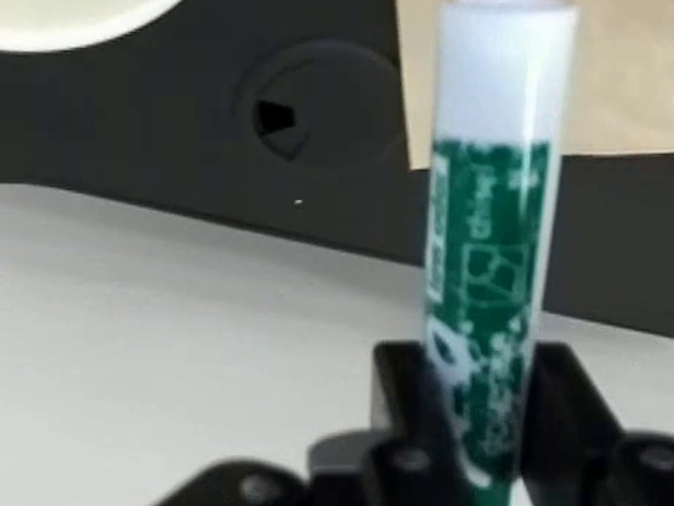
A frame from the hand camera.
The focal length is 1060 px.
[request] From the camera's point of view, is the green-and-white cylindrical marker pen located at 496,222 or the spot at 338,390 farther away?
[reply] I'd go with the spot at 338,390.
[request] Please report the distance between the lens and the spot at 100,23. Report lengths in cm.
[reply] Estimated at 29.2 cm.
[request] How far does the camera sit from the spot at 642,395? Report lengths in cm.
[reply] Roughly 55.2 cm from the viewpoint.
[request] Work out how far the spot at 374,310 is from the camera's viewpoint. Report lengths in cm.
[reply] It's roughly 58.3 cm from the lens.
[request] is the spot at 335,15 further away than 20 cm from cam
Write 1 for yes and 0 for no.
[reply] 1
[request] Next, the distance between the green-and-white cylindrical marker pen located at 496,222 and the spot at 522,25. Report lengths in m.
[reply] About 0.026 m, straight-line.
